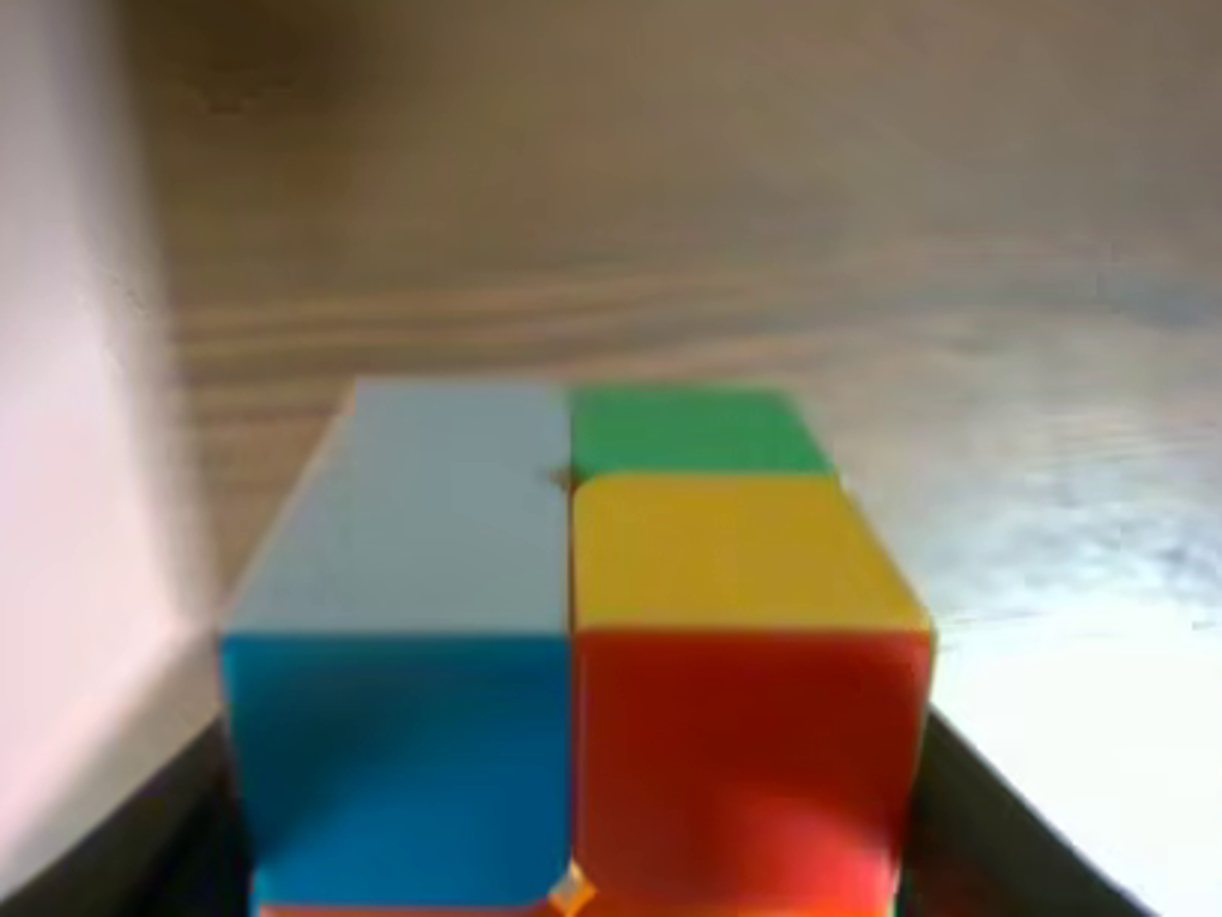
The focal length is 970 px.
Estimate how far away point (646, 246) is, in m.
0.21
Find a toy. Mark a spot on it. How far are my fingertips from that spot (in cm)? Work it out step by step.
Where the fingertips would meet: at (536, 731), depth ≈ 9.5 cm
Toy: at (578, 691), depth ≈ 6.6 cm
Forward = object depth - fingertip depth = 6.6 - 9.5 = -2.9 cm
Right of the fingertips ≈ 0.3 cm
Down from the fingertips ≈ -1.3 cm
Distance = sqrt(forward^2 + right^2 + down^2) = sqrt((-2.9)^2 + 0.3^2 + (-1.3)^2) = 3.2 cm
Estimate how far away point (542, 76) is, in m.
0.21
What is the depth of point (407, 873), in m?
0.07
